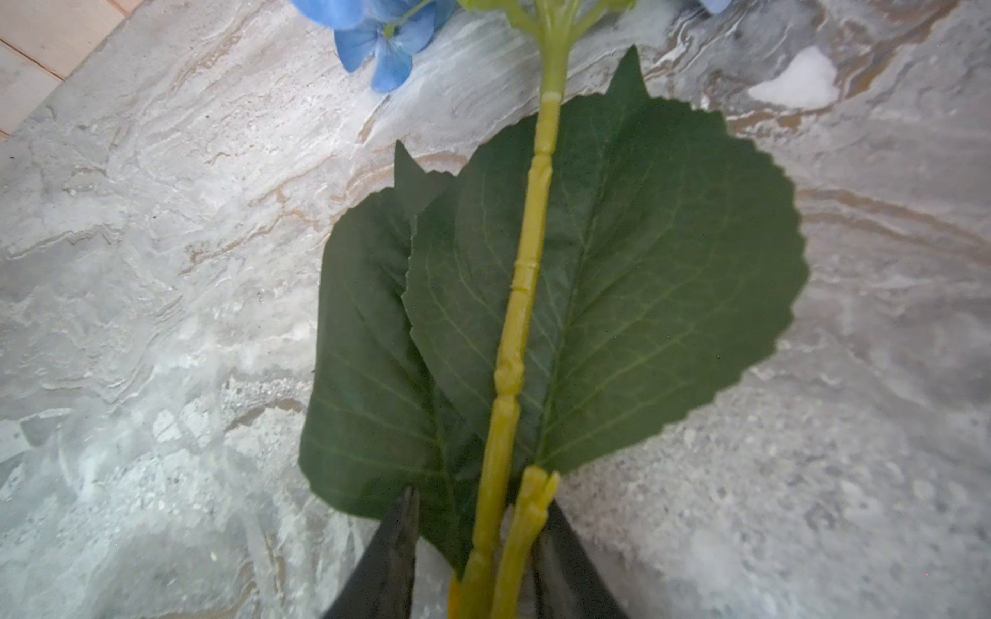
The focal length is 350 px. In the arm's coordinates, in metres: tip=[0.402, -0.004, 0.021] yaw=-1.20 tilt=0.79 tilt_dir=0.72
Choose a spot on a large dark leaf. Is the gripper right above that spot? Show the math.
Large dark leaf: pixel (648, 233)
Spot straight below the gripper: (467, 500)
Offset right in the picture ≈ 0.052 m
Offset up in the picture ≈ 0.062 m
Picture right, in the arm's axes = (cos(yaw), sin(yaw)) = (cos(-1.20), sin(-1.20)) = (0.362, -0.932)
Picture up, in the arm's axes = (-sin(yaw), cos(yaw)) = (0.932, 0.362)
Move = offset right × picture right + offset up × picture up = 0.052 × (0.362, -0.932) + 0.062 × (0.932, 0.362) = (0.077, -0.026) m
Target = tip + move = (0.402, -0.004) + (0.077, -0.026) = (0.479, -0.030) m
Distance to move = √(0.077² + (-0.026)²) = 0.081 m
Lined up (within 0.02 m)? 0.081 ≥ 0.02, so no
